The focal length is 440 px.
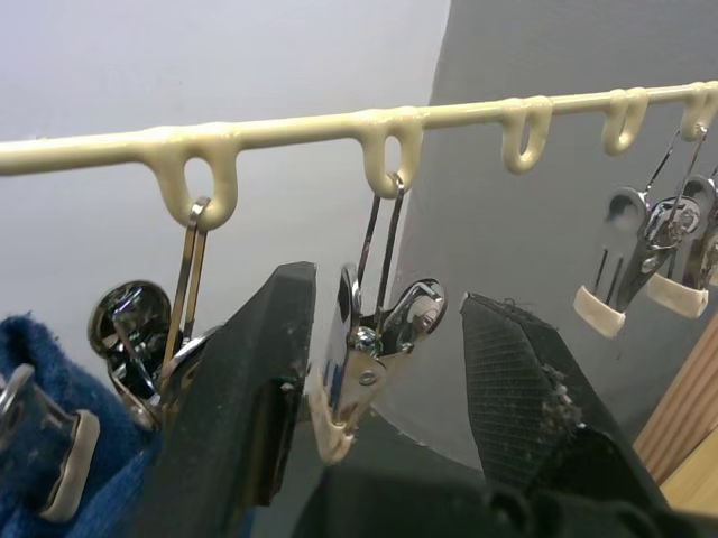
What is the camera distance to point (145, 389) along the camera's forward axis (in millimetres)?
101

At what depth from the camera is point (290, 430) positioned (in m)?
0.065

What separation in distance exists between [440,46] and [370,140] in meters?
0.870

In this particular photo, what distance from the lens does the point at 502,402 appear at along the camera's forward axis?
0.262 ft

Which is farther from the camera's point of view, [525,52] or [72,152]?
[525,52]

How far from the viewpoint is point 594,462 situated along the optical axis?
61 mm

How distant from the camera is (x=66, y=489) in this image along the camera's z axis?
8.8cm

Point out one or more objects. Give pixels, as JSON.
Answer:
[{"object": "metal clip", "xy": [376, 360]}]

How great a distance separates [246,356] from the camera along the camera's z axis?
6.7 cm

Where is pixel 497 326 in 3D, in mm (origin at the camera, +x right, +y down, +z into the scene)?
(28, 11, 88)

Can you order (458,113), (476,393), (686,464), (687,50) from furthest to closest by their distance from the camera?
(687,50) > (686,464) > (458,113) > (476,393)

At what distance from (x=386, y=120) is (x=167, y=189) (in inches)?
2.13

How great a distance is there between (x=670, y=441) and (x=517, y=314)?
46.1 centimetres

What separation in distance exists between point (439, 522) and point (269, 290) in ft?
0.174

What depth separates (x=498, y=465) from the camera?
77mm

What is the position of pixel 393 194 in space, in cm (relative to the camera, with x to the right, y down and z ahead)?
(0.9, -2.0, 11.8)

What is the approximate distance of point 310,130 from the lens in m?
0.106

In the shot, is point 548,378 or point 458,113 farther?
point 458,113
